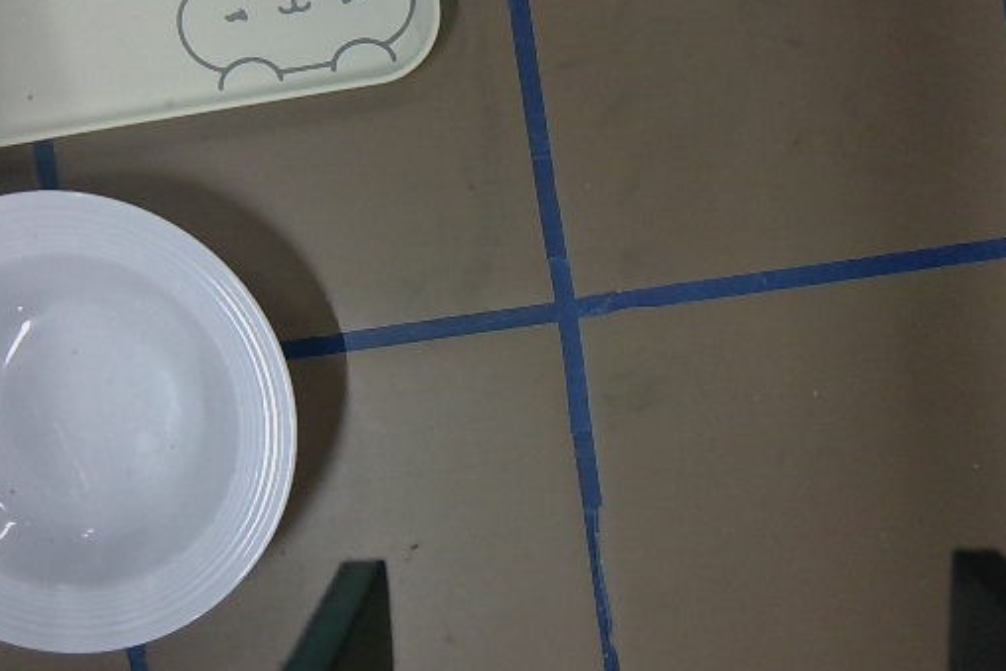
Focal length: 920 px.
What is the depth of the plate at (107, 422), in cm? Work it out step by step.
Actual span ≈ 21.8 cm
Edge pixels: (127, 204), (127, 646)
Apparent span = 646 − 204 = 442 px
Distance from the camera = focal length × actual span ÷ apparent span = 920 × 21.8 ÷ 442 = 45.4 cm
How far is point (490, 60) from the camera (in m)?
0.451
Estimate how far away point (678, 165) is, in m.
0.456
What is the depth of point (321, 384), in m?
0.468
